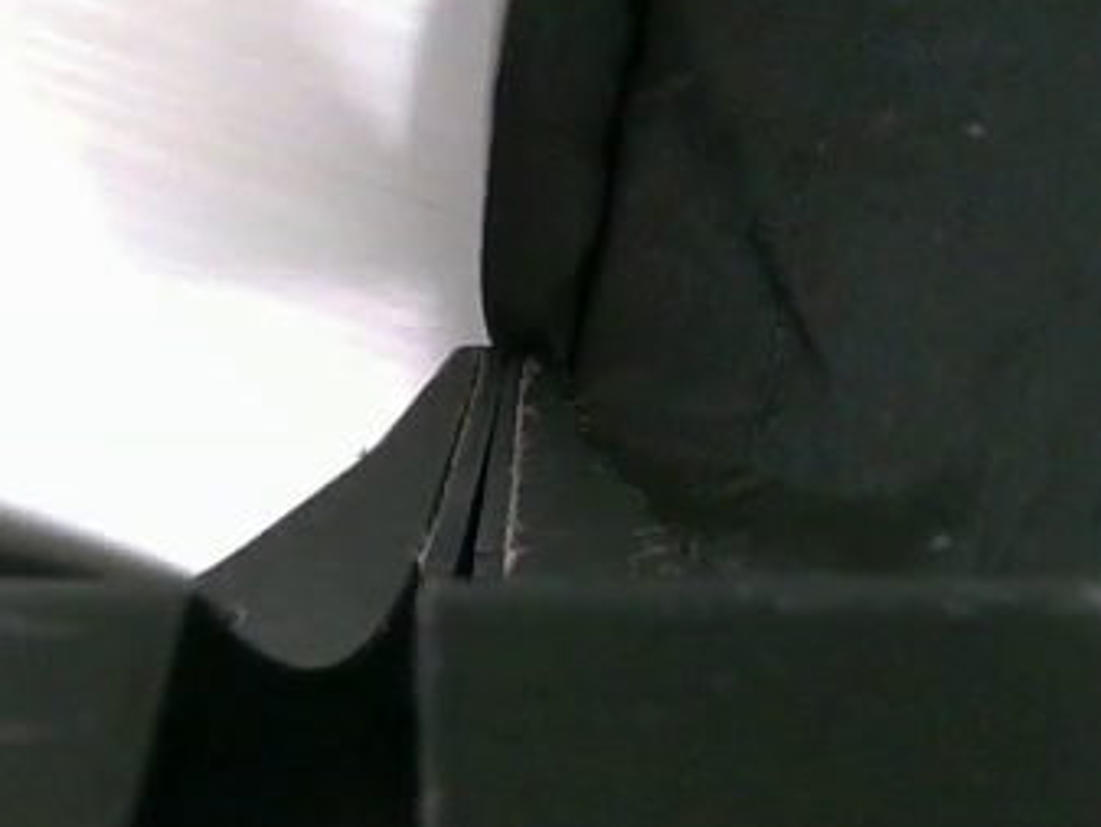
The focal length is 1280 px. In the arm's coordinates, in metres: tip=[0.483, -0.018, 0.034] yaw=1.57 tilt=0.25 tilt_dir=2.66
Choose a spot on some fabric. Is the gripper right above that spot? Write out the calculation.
Fabric: pixel (1056, 93)
Going straight down, the gripper lands at: (498, 238)
Error right in the picture ~ 0.075 m
Error up in the picture ~ 0.016 m
Picture right, in the arm's axes = (cos(yaw), sin(yaw)) = (cos(1.57), sin(1.57)) = (0.001, 1.000)
Picture up, in the arm's axes = (-sin(yaw), cos(yaw)) = (-1.000, 0.001)
Move = error right * picture right + error up * picture up = 0.075 * (0.001, 1.000) + 0.016 * (-1.000, 0.001) = (-0.016, 0.075) m
Target = tip + move = (0.483, -0.018) + (-0.016, 0.075) = (0.467, 0.057) m
Length of the move = sqrt((-0.016)**2 + 0.075**2) = 0.077 m
Lined up (within 0.02 m)? 0.077 >= 0.02, so no
